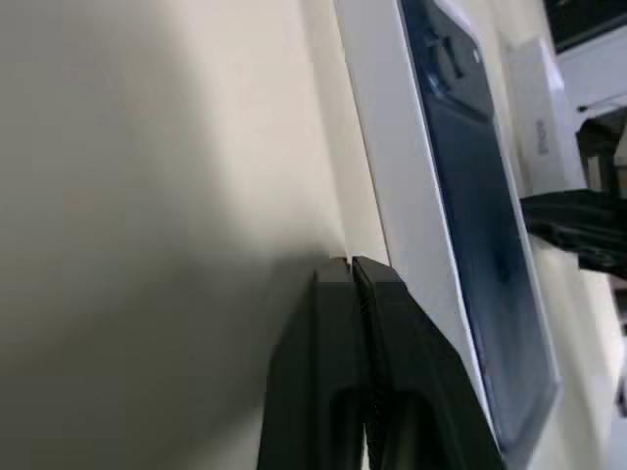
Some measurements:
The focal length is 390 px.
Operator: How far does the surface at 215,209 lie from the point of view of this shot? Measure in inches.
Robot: Around 3.3 in.
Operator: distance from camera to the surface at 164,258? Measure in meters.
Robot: Around 0.074 m.
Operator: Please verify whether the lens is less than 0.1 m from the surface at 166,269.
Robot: Yes.
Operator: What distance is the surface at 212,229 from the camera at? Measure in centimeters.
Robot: Around 8.2 cm.
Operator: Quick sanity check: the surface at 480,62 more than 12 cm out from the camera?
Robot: Yes.
